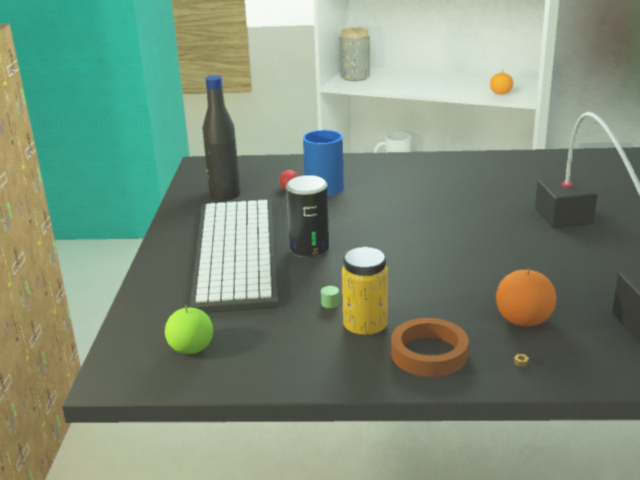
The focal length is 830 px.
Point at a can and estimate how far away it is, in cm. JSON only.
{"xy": [308, 216], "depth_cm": 132.2}
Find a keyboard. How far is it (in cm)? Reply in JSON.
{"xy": [235, 258], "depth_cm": 134.1}
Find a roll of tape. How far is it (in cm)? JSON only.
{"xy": [425, 361], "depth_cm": 105.9}
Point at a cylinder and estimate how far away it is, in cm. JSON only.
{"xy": [330, 297], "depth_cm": 121.6}
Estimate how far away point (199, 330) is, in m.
1.104
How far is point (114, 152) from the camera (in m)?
2.699
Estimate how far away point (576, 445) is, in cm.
186.4
